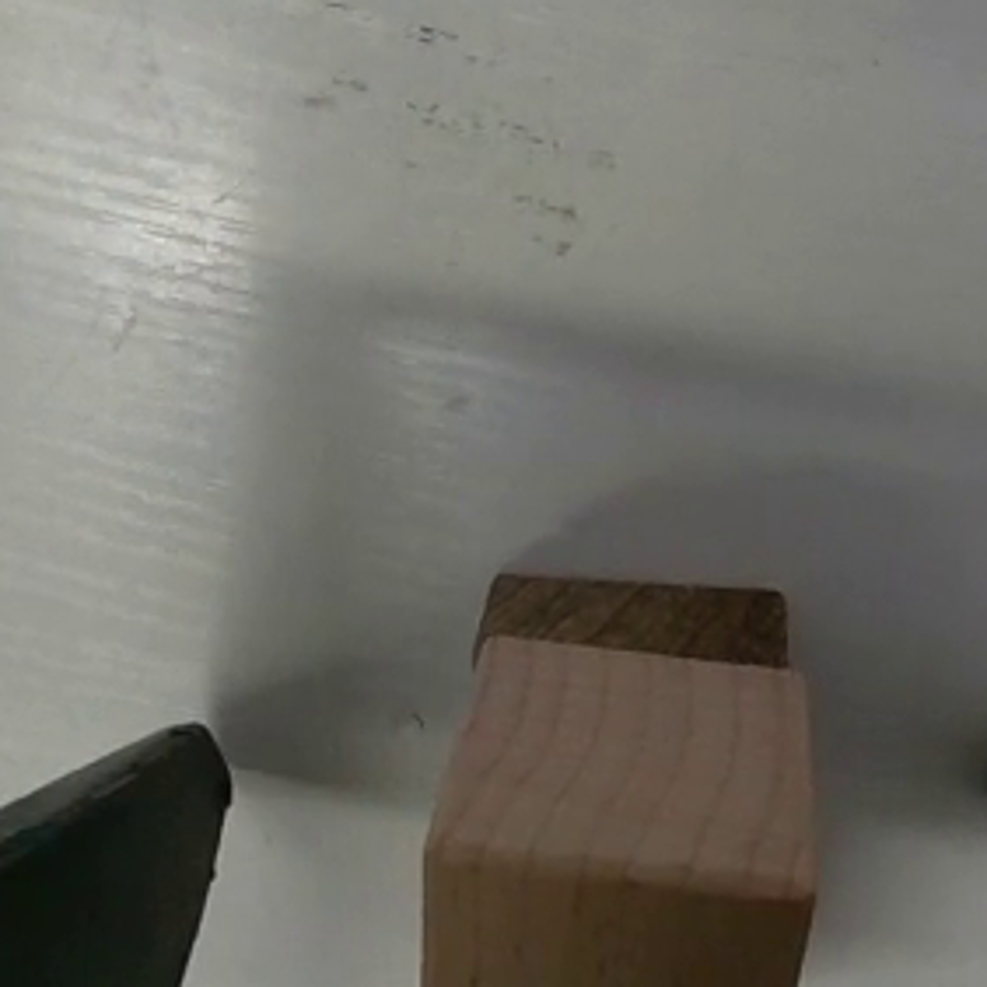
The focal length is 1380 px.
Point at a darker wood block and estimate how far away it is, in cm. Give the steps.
Position in the image: (691, 621)
Opposite edges: (486, 608), (786, 630)
Size in the image = sqrt((786 - 486)**2 + (630 - 608)**2) = 301 px
True size ~ 3.0 cm
Depth = focal length * true size / size in the image = 1380 * 3.0 / 301 = 13.8 cm
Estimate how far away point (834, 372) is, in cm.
12.6
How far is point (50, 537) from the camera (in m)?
0.141
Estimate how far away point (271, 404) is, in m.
0.131
